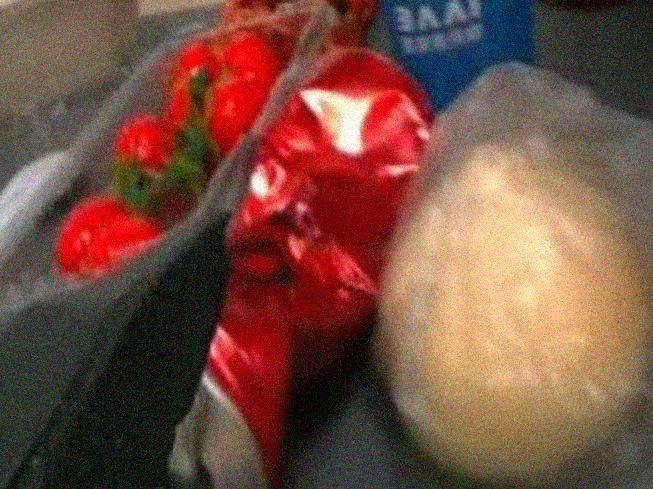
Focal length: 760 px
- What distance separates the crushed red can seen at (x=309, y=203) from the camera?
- The depth is 0.235 meters.
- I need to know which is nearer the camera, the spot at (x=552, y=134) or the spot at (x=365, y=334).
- The spot at (x=552, y=134) is the nearer one.
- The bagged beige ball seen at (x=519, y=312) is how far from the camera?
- 0.178 meters.
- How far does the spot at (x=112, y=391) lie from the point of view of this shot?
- Roughly 0.092 meters.
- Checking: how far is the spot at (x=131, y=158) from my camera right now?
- It's about 0.366 meters away.
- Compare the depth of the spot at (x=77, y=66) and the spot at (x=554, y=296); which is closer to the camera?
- Going with the spot at (x=554, y=296).
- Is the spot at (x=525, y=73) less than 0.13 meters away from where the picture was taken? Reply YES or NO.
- NO
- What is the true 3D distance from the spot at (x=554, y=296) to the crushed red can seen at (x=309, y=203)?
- About 0.085 meters apart.
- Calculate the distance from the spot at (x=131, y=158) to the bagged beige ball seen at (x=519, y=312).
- I get 0.233 meters.
